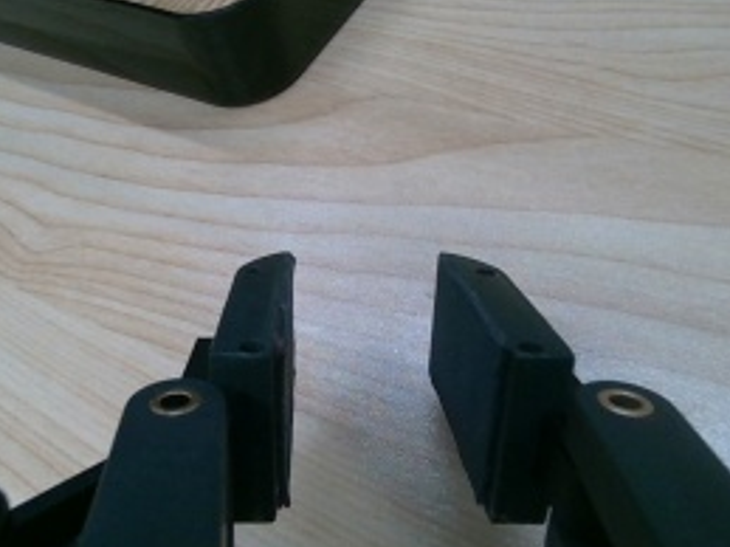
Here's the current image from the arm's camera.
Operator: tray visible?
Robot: yep
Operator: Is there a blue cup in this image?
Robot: nope
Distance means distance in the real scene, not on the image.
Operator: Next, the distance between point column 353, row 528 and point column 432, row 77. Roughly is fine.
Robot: ~11 centimetres
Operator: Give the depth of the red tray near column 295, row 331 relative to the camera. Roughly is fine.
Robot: No red tray in view, so I can't say.
